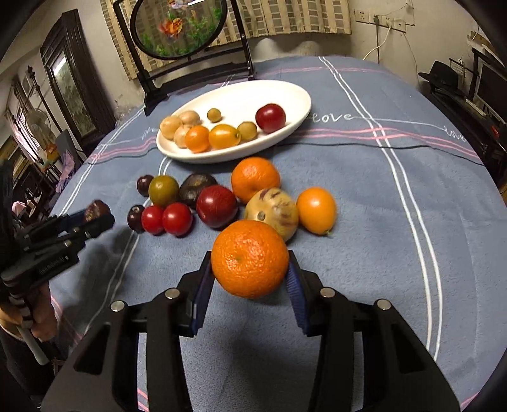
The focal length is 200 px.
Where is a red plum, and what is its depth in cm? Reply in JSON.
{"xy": [217, 206], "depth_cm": 16.5}
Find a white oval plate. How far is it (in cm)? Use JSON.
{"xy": [285, 92], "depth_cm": 30.5}
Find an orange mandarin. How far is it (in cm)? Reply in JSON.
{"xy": [250, 258], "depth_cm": 9.6}
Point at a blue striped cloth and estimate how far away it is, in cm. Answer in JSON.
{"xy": [395, 222], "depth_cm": 14.5}
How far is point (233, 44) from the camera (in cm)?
81.1
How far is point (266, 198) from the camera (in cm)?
14.7
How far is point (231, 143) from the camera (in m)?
0.230
